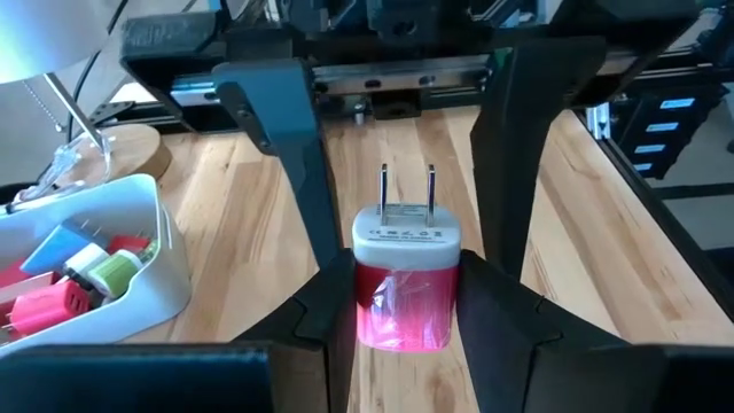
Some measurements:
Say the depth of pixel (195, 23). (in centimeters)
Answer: Around 11.6 cm.
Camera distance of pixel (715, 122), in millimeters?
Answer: Around 1836 mm.
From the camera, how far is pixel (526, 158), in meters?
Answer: Around 0.116 m.
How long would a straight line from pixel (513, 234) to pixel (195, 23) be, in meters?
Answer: Around 0.119 m.
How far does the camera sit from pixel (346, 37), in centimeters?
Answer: Around 12.2 cm.
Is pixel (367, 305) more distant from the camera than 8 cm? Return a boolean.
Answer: True
